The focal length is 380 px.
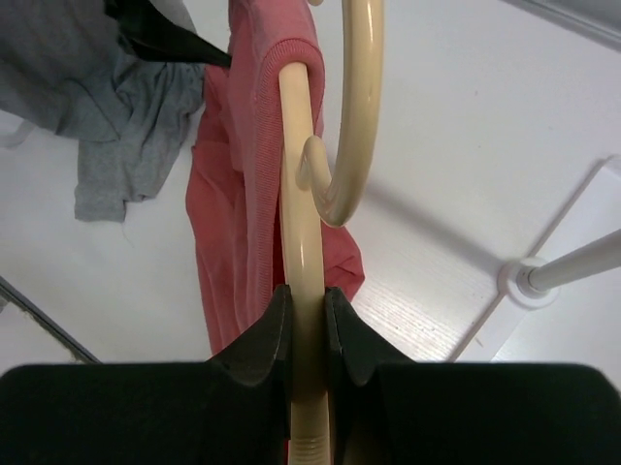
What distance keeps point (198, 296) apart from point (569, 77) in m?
0.554

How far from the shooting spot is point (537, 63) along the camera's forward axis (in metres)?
0.500

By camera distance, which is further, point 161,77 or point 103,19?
point 161,77

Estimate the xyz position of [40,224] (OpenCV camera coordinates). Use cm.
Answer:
(-38.4, -1.8, 52.2)

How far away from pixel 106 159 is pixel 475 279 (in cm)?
50.9

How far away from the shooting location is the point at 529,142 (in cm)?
47.7

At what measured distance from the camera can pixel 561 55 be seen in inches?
19.64

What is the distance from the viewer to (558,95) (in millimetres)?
487

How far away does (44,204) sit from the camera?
528 millimetres

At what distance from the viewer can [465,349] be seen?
0.414 meters

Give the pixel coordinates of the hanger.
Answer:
(304, 242)

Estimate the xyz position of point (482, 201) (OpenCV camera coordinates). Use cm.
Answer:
(20.2, -4.3, 46.6)

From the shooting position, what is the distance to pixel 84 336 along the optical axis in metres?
0.481

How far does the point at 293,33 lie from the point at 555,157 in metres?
0.436

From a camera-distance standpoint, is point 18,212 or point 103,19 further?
point 18,212

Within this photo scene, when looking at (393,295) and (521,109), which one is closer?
(393,295)

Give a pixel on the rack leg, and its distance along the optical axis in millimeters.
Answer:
(572, 267), 312 millimeters

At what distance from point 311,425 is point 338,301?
4.0 centimetres

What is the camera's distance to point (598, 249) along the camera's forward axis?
0.271 meters
